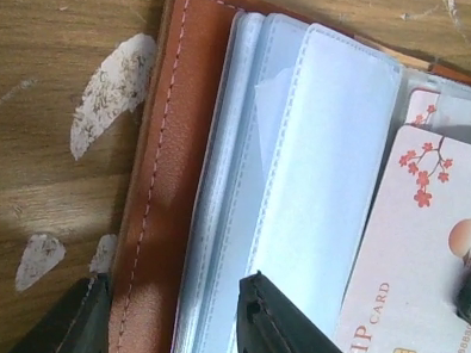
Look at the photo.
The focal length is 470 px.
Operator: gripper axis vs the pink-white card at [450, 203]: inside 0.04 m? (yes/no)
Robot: No
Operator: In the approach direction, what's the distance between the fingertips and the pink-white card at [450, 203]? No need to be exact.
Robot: 0.05 m
